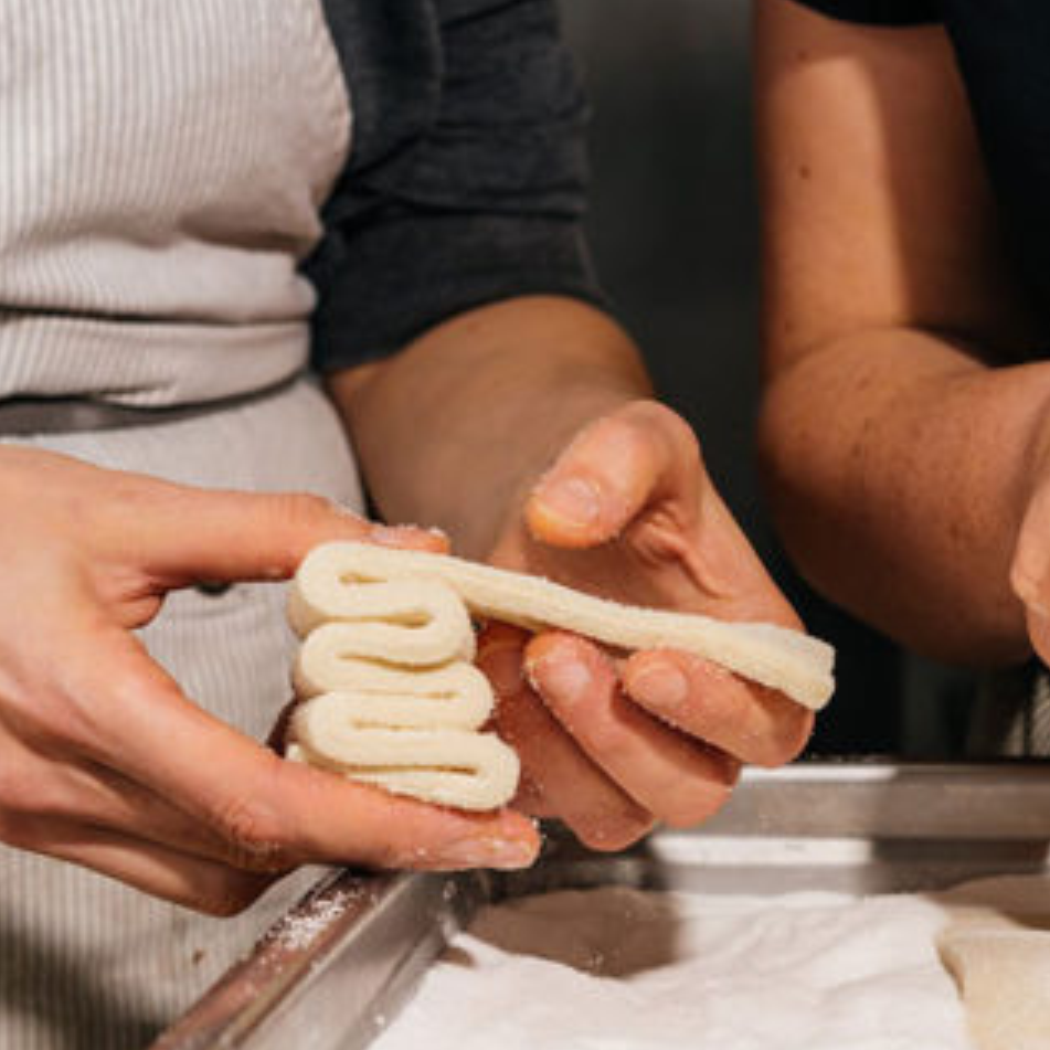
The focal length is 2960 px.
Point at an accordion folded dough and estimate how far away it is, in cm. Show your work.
Location: (432, 677)
Edges: (293, 670), (829, 650)
Apparent size = √((829 - 293)² + (670 - 650)²) = 536 px
Real size ≈ 12.0 cm
Depth = focal length × real size / apparent size = 2960 × 12.0 / 536 = 66.3 cm
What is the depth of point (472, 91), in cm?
94.1
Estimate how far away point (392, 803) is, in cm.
65.7
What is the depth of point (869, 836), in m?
0.779
